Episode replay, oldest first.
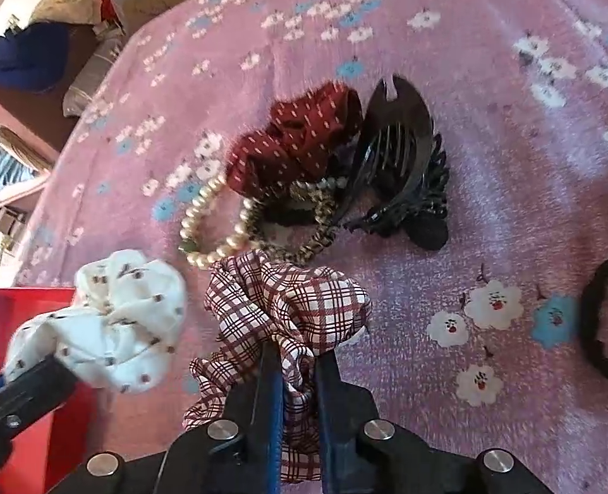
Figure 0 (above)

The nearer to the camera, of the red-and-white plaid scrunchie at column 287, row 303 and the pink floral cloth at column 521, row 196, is the red-and-white plaid scrunchie.
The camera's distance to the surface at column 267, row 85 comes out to 0.306m.
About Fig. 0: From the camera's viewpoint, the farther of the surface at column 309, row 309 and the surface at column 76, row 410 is the surface at column 76, row 410.
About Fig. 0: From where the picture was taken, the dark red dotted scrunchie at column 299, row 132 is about 0.199m away.
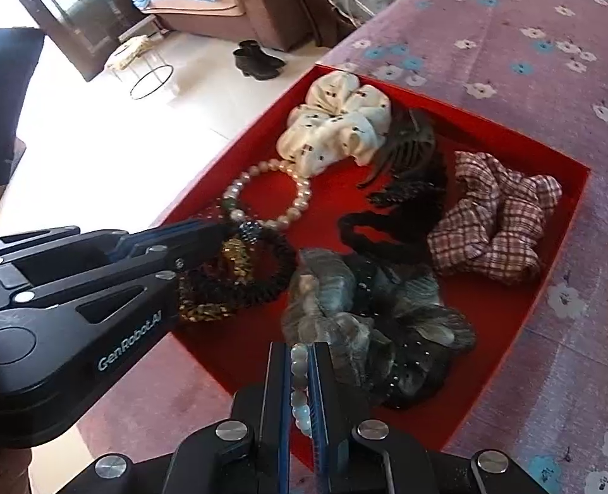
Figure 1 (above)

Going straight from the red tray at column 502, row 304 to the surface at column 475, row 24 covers 0.320m.
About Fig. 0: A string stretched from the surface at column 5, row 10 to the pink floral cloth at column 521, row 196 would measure 3.201m.
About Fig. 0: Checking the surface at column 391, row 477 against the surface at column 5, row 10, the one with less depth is the surface at column 391, row 477.
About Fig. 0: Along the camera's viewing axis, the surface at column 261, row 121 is 0.288m out.
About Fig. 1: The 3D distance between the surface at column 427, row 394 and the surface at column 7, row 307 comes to 0.183m.
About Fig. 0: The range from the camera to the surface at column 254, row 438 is 0.077m.
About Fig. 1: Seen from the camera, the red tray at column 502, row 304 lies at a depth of 0.202m.
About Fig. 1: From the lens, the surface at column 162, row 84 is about 2.147m away.
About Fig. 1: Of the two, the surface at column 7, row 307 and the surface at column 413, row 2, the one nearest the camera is the surface at column 7, row 307.
